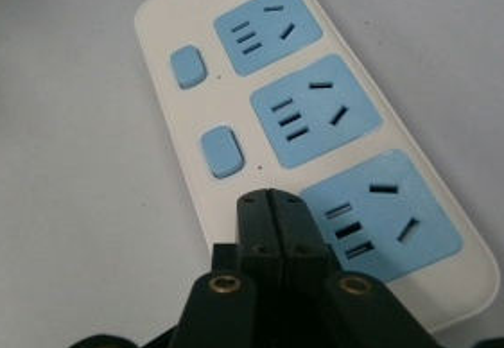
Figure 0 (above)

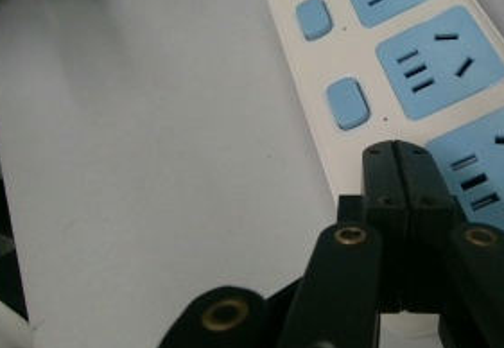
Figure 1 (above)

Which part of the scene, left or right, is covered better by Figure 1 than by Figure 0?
left
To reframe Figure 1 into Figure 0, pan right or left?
right
